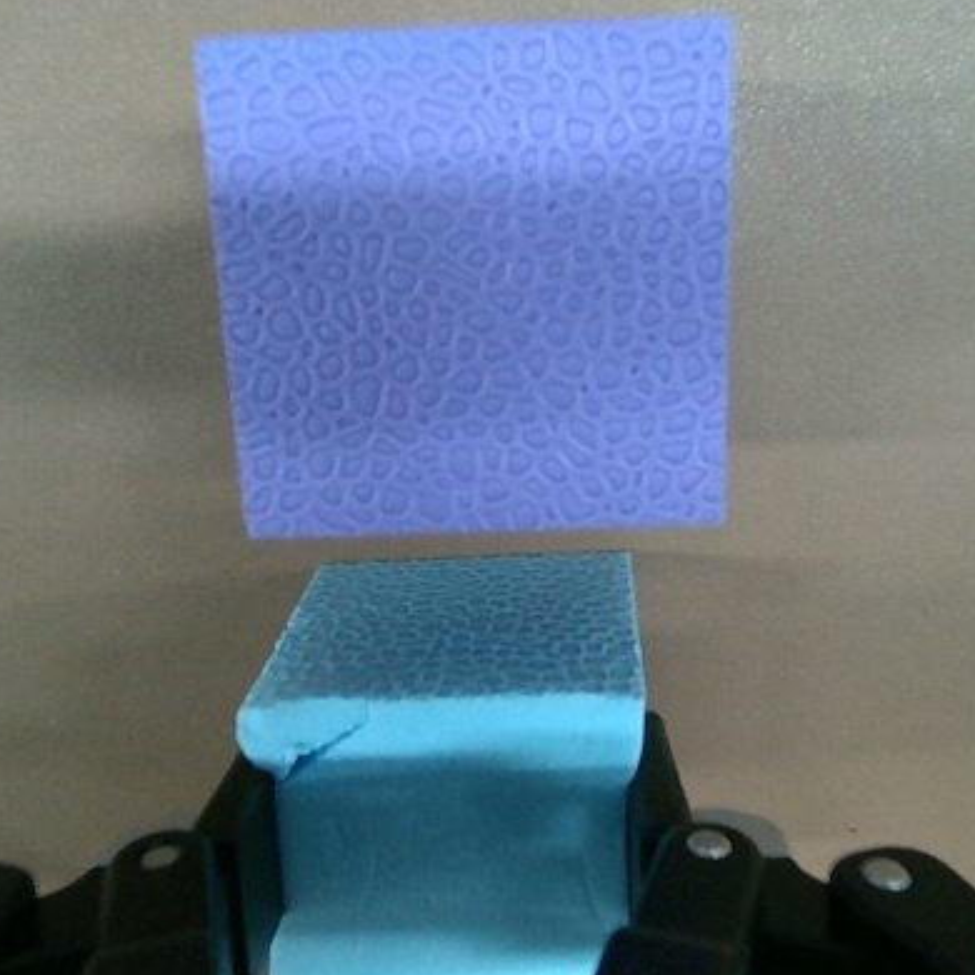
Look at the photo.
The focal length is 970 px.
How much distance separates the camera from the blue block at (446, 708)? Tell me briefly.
It's 5.3 inches away.
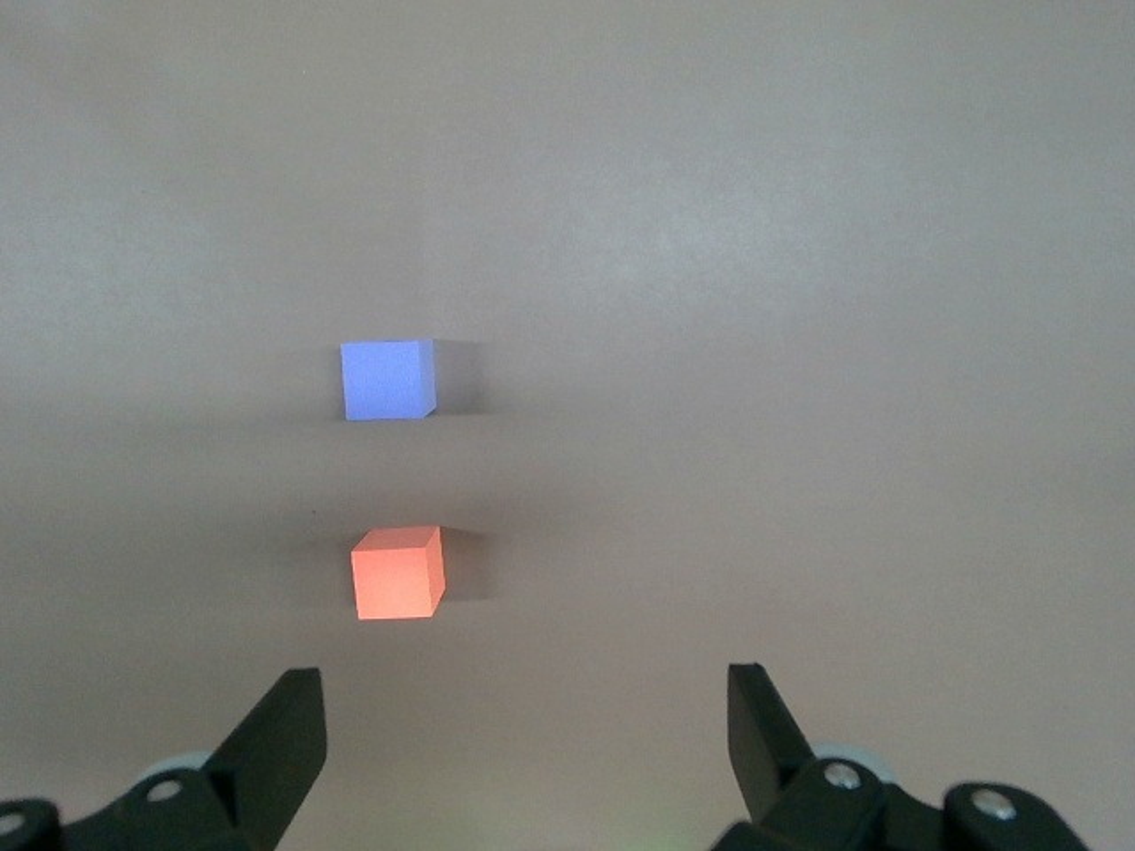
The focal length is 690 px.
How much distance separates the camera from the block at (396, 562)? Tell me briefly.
It's 21.8 inches away.
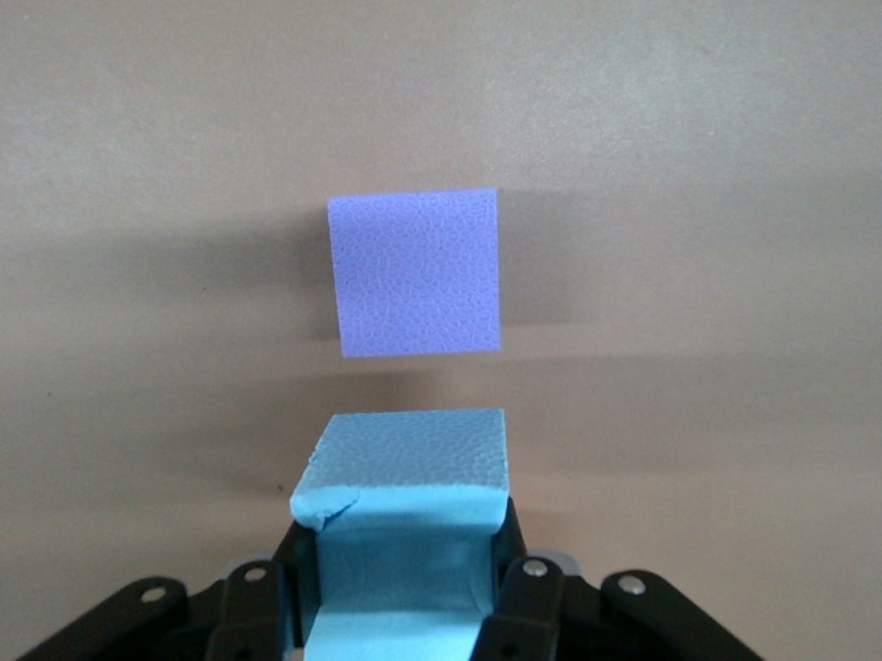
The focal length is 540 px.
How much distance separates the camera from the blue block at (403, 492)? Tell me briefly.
It's 5.4 inches away.
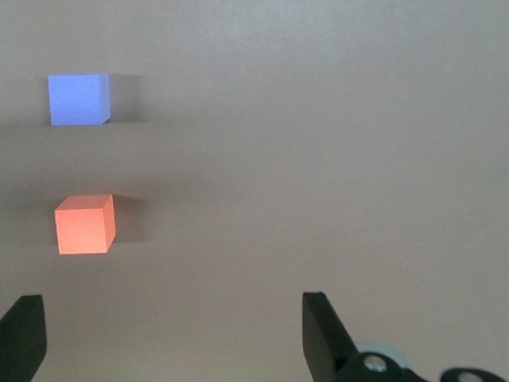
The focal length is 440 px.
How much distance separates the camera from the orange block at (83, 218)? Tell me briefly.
It's 21.6 inches away.
